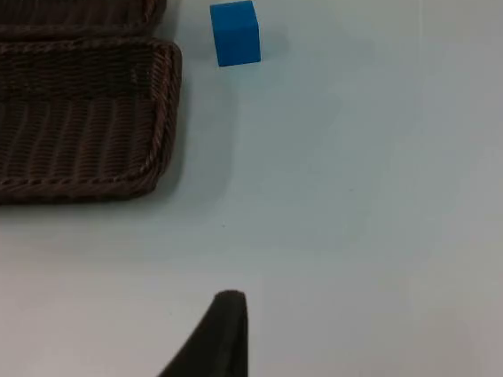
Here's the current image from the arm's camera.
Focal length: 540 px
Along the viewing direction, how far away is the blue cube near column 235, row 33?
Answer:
~584 millimetres
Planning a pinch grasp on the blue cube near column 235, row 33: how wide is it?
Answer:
~50 millimetres
